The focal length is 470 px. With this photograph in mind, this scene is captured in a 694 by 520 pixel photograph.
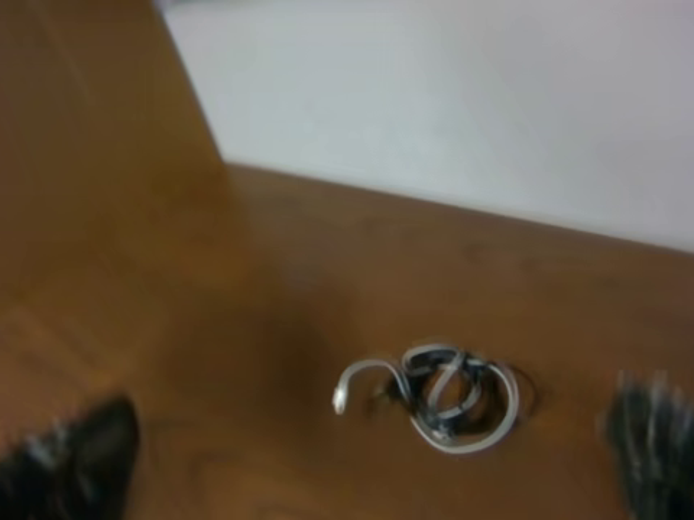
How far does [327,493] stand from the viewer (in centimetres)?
48.9

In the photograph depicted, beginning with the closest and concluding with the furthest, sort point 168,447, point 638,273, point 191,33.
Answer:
1. point 168,447
2. point 638,273
3. point 191,33

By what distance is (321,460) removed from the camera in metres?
0.518

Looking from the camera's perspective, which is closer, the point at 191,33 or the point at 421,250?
the point at 421,250

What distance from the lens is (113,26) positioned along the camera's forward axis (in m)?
0.919

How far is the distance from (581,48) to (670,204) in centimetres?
24.1

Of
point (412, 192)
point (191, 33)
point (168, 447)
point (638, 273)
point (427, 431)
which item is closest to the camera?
point (427, 431)

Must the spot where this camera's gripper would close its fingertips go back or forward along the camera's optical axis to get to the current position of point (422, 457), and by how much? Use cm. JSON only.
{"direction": "forward", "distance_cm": 40.0}

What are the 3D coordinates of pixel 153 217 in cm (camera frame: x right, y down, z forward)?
(-42.2, -9.3, 103.8)

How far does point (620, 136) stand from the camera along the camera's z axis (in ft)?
1.955

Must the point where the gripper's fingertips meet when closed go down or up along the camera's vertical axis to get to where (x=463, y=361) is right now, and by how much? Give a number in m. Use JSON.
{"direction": "down", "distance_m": 0.090}

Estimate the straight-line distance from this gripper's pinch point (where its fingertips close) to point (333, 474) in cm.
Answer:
45.2

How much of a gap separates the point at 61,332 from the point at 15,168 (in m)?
0.313

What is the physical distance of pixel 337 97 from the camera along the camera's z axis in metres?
0.843

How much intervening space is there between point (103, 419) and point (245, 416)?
1.763 ft

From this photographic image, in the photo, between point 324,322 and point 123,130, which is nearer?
point 324,322

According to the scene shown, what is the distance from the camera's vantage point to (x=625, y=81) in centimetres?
55.4

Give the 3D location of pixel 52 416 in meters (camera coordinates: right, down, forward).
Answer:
(-0.406, 0.217, 0.657)

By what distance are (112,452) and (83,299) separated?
2.921 feet

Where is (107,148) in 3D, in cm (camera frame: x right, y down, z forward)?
(-48.7, -22.9, 96.6)

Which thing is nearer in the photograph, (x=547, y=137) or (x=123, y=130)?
(x=547, y=137)

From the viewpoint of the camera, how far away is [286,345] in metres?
0.661

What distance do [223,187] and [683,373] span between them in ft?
3.006

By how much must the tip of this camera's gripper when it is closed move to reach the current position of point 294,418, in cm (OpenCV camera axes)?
(-6.6, 15.6, 47.2)

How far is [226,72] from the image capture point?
0.983 meters

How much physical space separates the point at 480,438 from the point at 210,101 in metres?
0.921

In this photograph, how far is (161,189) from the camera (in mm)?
1084
